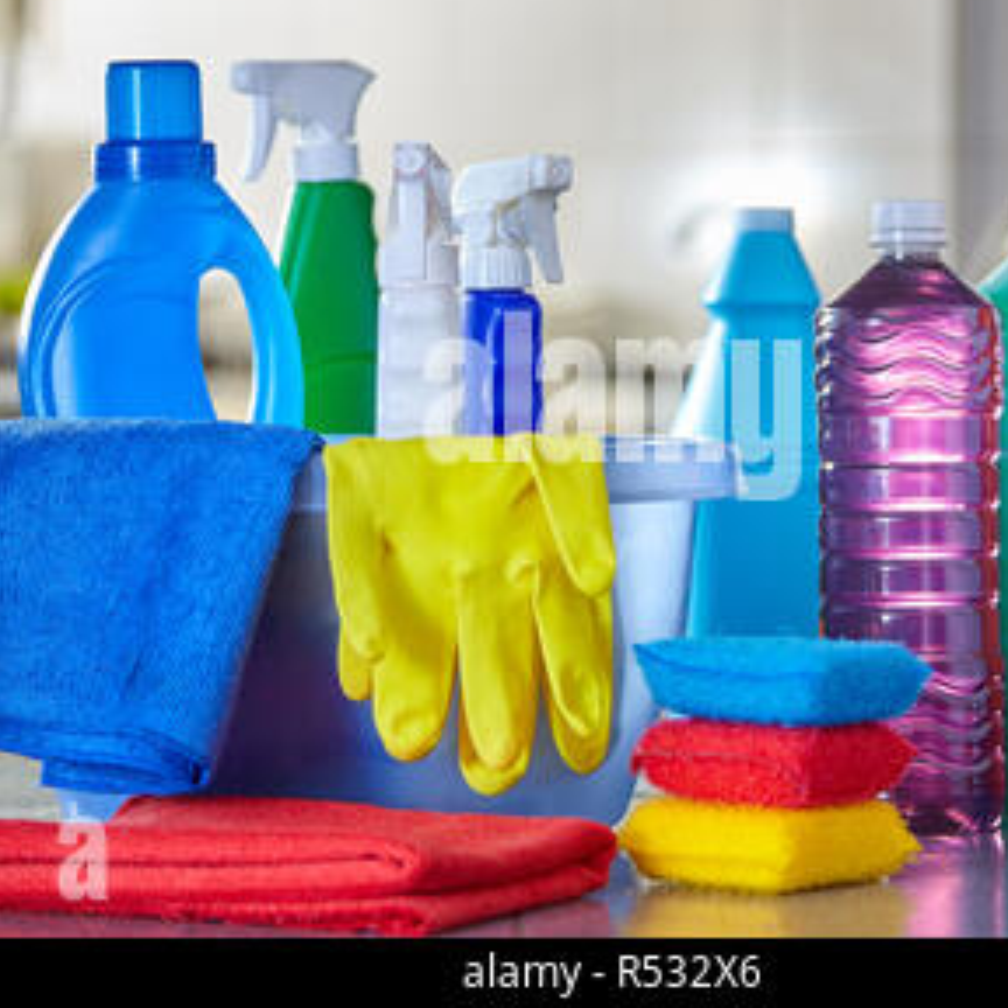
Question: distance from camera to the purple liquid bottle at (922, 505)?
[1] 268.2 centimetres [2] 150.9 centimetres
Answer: 2

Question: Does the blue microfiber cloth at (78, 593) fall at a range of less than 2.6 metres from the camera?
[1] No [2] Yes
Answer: 2

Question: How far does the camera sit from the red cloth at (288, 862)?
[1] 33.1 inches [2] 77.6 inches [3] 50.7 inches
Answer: 3

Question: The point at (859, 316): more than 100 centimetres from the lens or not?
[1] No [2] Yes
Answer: 2

